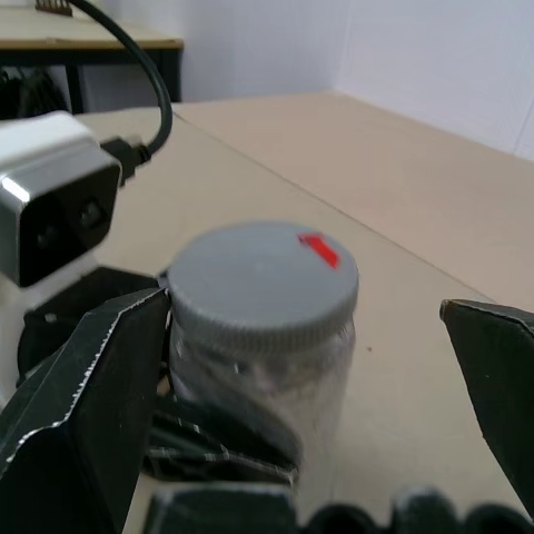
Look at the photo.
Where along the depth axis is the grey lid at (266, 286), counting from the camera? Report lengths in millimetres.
105 millimetres from the camera.
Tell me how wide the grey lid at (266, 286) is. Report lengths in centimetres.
roughly 4.7 centimetres
